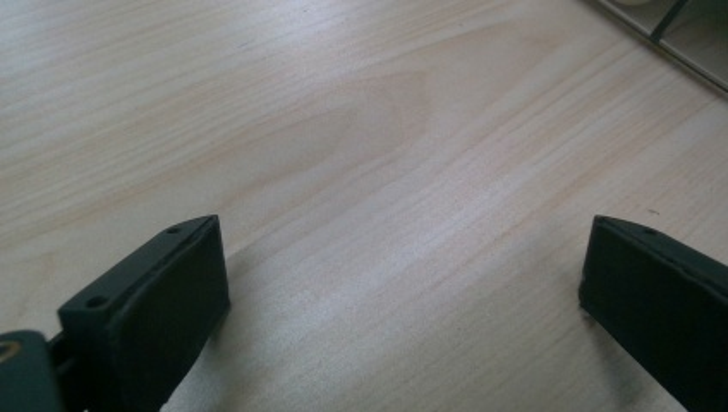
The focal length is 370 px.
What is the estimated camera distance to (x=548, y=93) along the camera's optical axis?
12.9cm

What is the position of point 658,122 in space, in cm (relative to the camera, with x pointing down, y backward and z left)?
(-2.8, -12.4, -9.8)

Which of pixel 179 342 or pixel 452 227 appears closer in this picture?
pixel 179 342

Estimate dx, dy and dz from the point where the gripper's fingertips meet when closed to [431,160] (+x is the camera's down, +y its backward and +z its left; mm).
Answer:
(-22, -4, -12)

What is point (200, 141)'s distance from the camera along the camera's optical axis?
121 mm

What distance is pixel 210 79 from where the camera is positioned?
0.435ft

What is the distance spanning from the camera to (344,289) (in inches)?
3.91

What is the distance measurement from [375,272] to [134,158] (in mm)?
84

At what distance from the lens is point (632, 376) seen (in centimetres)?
9.0

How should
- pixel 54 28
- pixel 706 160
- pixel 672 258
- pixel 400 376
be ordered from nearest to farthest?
1. pixel 672 258
2. pixel 400 376
3. pixel 706 160
4. pixel 54 28

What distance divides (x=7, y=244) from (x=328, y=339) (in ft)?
0.314

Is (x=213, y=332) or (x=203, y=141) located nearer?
(x=213, y=332)

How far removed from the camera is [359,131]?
12.2cm

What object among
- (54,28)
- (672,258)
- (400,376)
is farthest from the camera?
(54,28)

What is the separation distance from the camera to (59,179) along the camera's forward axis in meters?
0.115

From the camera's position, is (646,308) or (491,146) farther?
(491,146)

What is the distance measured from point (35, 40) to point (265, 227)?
12.5 cm

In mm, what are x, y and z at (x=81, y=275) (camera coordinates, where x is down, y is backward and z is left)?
(19, -101, 77)

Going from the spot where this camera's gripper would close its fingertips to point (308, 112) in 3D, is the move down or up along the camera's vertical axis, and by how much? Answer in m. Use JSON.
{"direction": "up", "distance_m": 0.039}

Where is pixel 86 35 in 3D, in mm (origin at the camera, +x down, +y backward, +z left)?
(-66, -143, 108)

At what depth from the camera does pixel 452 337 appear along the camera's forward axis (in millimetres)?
94

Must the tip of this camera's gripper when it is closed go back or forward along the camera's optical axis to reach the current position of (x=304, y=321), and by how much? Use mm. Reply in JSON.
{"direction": "back", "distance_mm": 18}

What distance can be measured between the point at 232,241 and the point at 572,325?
0.094 metres

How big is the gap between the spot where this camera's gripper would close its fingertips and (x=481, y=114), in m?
0.050

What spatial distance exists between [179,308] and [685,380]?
0.090 metres

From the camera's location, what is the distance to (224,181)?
0.374 feet

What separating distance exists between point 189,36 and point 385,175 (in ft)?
0.317
